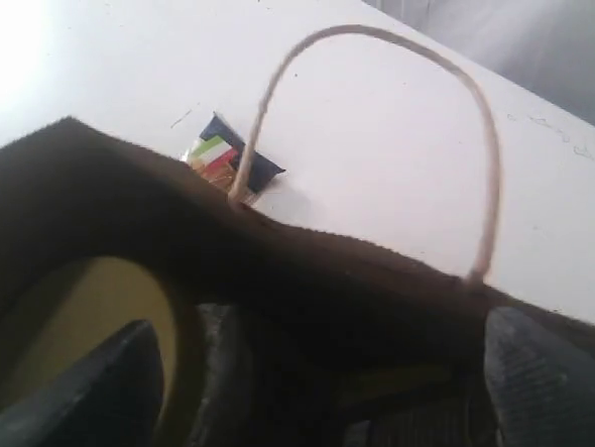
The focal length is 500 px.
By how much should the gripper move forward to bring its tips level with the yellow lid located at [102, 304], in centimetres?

6.0

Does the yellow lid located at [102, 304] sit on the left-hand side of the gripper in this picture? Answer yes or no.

Yes

